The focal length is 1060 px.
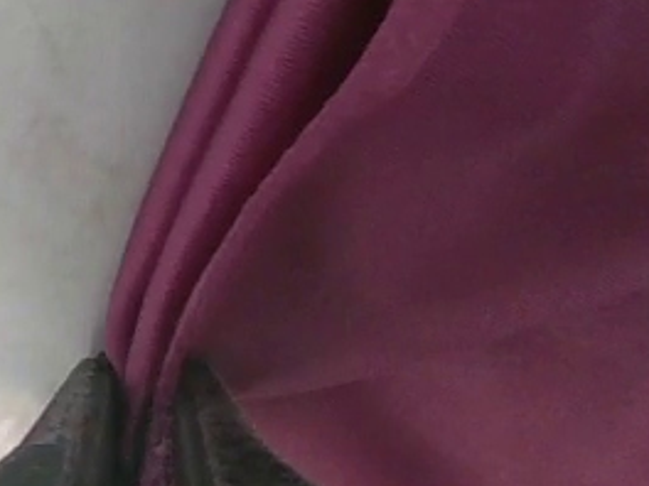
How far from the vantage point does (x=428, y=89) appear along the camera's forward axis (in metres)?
0.136

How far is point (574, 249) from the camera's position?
0.151m

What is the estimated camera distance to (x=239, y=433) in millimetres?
115

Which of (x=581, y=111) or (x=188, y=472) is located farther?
(x=581, y=111)

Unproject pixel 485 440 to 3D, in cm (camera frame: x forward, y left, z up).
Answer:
(16.6, -2.4, -3.0)

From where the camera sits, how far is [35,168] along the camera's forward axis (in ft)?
0.441

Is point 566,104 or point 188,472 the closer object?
point 188,472

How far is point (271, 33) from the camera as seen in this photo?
0.417ft

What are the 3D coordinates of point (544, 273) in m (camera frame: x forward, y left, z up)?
(0.151, -0.029, -0.004)

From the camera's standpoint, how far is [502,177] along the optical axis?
0.478 feet

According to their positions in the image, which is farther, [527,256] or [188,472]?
[527,256]

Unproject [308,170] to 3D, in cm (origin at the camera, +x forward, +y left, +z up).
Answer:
(13.5, 0.3, 0.9)

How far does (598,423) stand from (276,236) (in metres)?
0.063

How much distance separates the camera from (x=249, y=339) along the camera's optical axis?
14.5 centimetres

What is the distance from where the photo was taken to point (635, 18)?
0.142m

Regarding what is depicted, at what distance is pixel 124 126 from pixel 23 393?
0.042 m

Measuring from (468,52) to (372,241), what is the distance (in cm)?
2.7

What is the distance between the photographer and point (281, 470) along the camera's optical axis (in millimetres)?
104

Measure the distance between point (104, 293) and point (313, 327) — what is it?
0.029m
